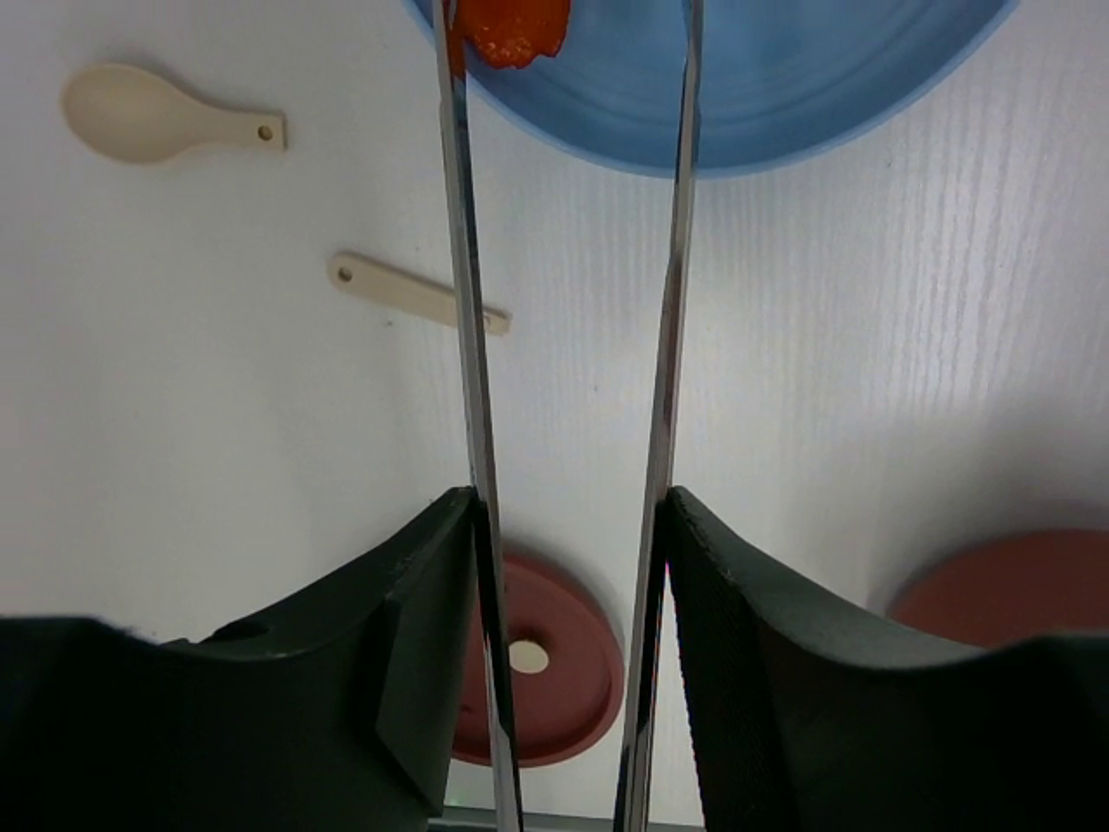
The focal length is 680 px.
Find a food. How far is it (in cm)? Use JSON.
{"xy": [510, 33], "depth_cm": 20.1}
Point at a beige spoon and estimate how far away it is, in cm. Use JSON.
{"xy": [122, 108], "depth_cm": 23.8}
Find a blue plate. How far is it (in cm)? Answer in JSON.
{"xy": [803, 73], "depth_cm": 20.9}
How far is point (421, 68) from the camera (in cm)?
23.1
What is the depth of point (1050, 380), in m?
0.247
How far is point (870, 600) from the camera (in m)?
0.300
